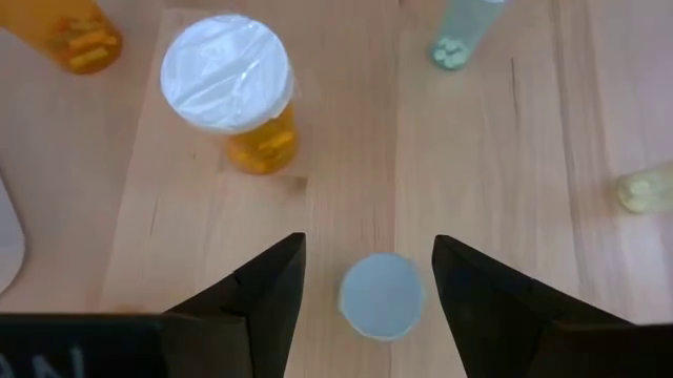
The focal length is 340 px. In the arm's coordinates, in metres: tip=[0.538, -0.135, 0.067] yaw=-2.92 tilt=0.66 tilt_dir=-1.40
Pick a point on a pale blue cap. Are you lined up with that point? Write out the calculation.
Pale blue cap: pixel (383, 296)
Going straight down, the gripper lands at: (370, 252)
Offset right in the image ~ 0.004 m
Offset up in the image ~ -0.013 m
Image right, in the arm's axes = (cos(yaw), sin(yaw)) = (cos(-2.92), sin(-2.92)) = (-0.976, -0.220)
Image up, in the arm's axes = (-sin(yaw), cos(yaw)) = (0.220, -0.976)
Move = offset right * image right + offset up * image up = 0.004 * (-0.976, -0.220) + (-0.013) * (0.220, -0.976) = (-0.007, 0.012) m
Goal = tip + move = (0.538, -0.135) + (-0.007, 0.012) = (0.531, -0.123) m
Length of the move = sqrt((-0.007)**2 + 0.012**2) = 0.014 m
Lined up (within 0.02 m)? 0.014 < 0.02, so yes
